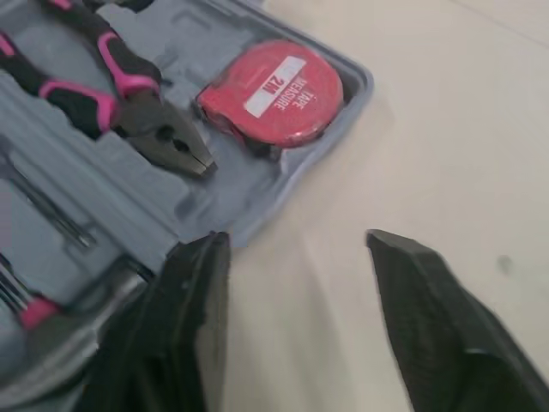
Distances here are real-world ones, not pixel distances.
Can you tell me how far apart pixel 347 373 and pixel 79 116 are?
17.4cm

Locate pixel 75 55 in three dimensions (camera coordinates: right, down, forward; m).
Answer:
(-0.116, -0.088, 0.193)

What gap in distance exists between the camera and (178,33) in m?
0.199

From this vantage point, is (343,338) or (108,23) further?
(108,23)

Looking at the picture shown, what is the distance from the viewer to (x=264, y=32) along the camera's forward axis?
0.632 ft

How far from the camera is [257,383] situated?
0.135 meters

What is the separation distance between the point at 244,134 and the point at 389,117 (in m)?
0.083

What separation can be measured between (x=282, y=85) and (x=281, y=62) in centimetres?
1.6

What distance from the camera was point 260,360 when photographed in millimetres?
138

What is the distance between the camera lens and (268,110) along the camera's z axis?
6.46 inches

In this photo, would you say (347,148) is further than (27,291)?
Yes

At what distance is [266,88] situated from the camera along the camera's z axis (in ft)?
0.555

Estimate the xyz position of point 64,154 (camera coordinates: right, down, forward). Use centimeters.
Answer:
(-9.9, -2.5, 15.6)

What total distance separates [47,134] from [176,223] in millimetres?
79

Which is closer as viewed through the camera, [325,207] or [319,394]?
[319,394]

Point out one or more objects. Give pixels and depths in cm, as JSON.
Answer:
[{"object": "tape measure", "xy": [274, 90], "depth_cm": 16.8}]

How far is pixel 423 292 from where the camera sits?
6.8cm

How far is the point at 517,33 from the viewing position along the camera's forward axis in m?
0.215
